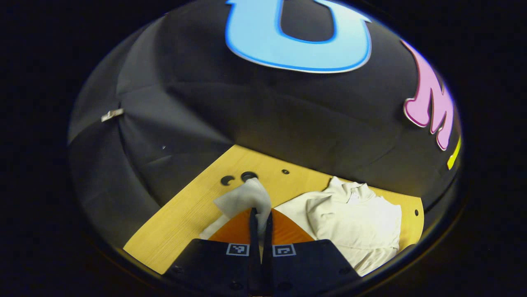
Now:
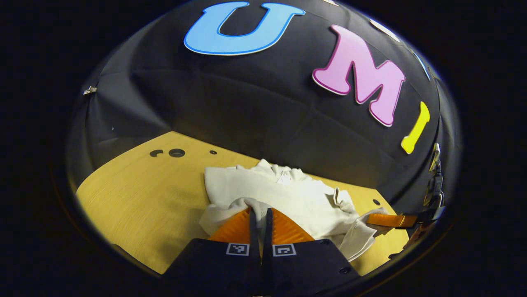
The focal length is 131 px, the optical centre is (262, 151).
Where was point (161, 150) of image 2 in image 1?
[232, 175]
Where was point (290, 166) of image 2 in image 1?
[358, 181]
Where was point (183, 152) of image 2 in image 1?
[255, 176]
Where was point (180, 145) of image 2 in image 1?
[250, 166]
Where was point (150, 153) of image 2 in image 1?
[221, 181]
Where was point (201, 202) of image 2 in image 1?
hidden
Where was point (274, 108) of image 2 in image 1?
[361, 136]
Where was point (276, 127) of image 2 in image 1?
[358, 153]
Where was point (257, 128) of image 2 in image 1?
[339, 153]
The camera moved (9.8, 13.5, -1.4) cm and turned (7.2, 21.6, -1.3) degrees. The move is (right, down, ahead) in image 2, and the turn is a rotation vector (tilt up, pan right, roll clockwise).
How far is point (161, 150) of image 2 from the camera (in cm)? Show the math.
Same point in image 1: (232, 175)
Lens distortion: too large to triangulate
Depth ~ 33.8 cm
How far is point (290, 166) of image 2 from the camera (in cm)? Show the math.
Same point in image 1: (358, 181)
Lens distortion: too large to triangulate
Depth ~ 48.9 cm
